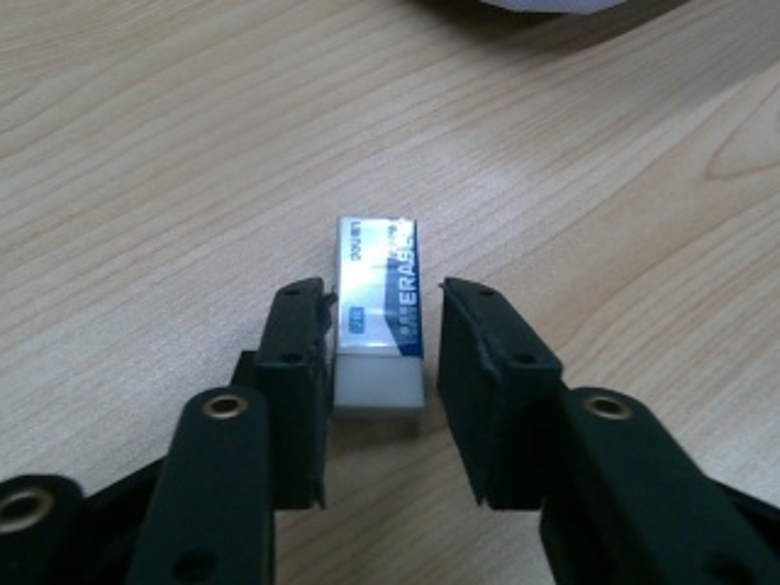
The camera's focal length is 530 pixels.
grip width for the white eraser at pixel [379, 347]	15 mm.
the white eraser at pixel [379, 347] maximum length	37 mm.
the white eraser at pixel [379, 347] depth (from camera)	91 mm.
